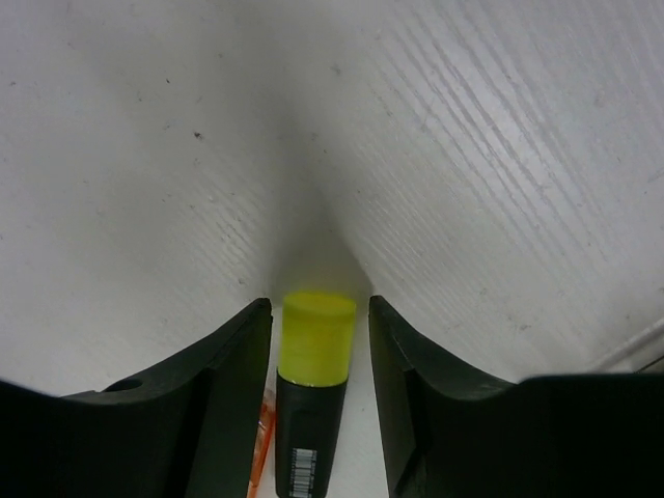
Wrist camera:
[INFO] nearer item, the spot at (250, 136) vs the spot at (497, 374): The spot at (250, 136)
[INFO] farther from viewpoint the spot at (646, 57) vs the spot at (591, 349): The spot at (591, 349)
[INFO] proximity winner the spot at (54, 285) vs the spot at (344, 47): The spot at (344, 47)
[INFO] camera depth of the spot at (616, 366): 16 centimetres
